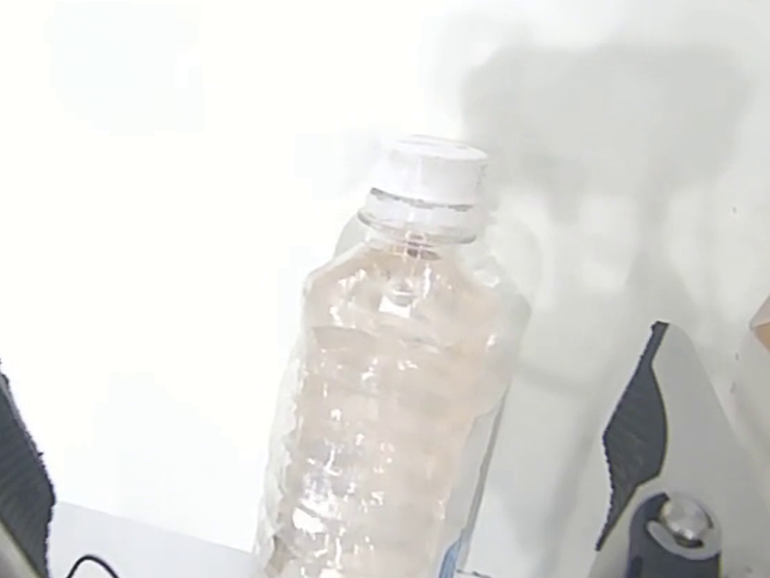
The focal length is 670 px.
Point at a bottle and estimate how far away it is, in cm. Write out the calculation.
Pixel: (411, 323)
Endpoints: (279, 403), (482, 457)
Size in the image = sqrt((482 - 279)^2 + (457 - 403)^2) = 210 px
Real size ≈ 6.0 cm
Depth = focal length * real size / size in the image = 670 * 6.0 / 210 = 19.1 cm
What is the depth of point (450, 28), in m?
0.189
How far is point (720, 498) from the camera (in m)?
0.091
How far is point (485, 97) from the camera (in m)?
0.193
